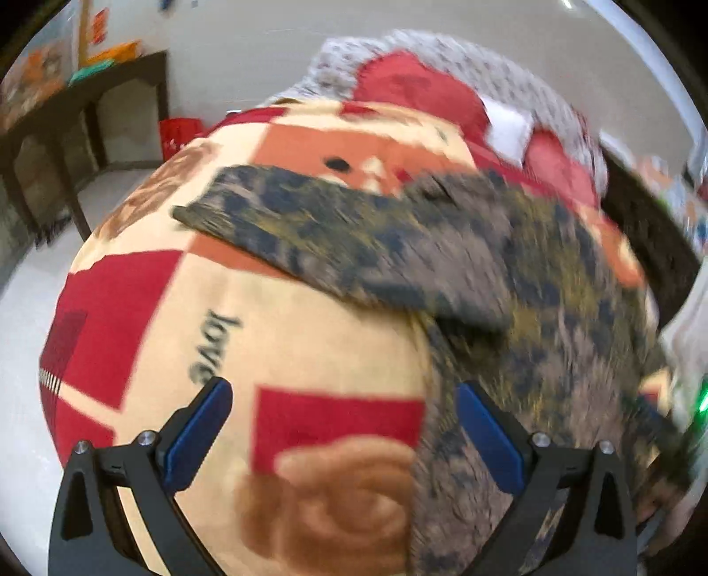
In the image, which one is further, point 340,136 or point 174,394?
point 340,136

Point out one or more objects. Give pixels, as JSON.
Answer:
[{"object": "dark wooden table", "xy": [53, 112]}, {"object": "shirt", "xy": [509, 282]}]

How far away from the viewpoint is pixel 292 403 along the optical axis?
0.542 ft

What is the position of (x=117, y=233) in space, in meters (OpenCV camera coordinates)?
(-0.276, -0.085, 0.239)

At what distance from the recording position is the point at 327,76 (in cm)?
69.6

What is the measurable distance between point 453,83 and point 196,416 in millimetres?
906

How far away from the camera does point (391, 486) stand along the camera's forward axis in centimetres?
14.6

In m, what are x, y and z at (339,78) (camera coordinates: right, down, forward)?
(-0.012, -0.761, 0.690)

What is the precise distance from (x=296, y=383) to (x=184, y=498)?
0.357ft

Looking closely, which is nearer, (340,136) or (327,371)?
(327,371)

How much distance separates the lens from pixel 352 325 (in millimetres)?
207

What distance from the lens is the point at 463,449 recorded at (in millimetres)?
156

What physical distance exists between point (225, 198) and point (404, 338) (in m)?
0.210

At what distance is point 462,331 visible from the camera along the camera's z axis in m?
0.209

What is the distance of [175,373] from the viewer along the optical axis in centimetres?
14.9

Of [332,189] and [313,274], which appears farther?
[332,189]

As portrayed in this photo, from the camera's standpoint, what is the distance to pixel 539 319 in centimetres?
24.6

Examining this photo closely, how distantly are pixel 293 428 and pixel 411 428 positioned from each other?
8.2 centimetres
